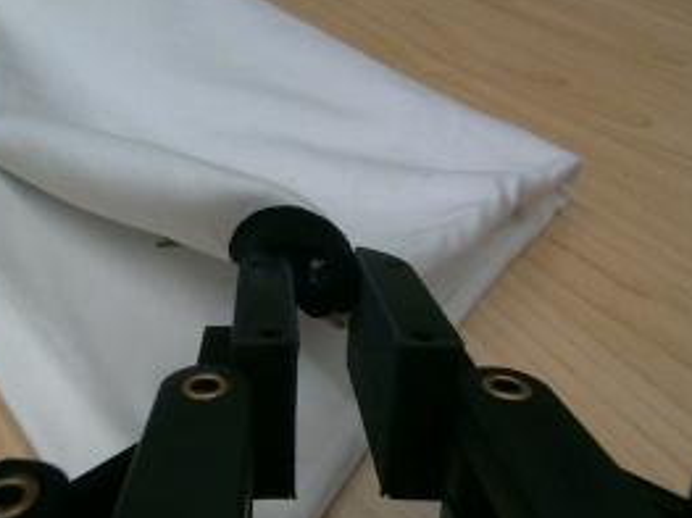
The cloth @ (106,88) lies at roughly 22.2 cm from the camera.
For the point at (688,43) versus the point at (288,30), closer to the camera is the point at (288,30).
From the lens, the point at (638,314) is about 18.9 cm away.
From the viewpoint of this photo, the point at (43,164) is 16.0 cm away.
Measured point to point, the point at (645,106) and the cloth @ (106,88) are 23.6 cm apart.
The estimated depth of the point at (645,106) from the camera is 27.5 cm.
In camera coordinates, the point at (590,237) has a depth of 21.1 cm.
